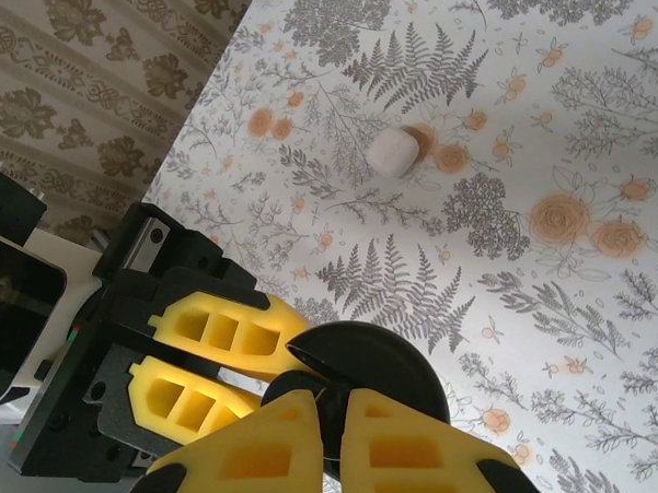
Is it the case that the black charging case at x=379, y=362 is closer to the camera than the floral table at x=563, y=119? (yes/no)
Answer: Yes.
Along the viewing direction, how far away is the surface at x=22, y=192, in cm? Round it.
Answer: Roughly 19 cm.
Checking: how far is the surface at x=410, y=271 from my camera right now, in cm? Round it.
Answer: Roughly 39 cm.
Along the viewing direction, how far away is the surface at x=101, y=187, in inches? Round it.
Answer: Roughly 26 in.
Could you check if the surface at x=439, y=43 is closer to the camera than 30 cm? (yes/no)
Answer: No.
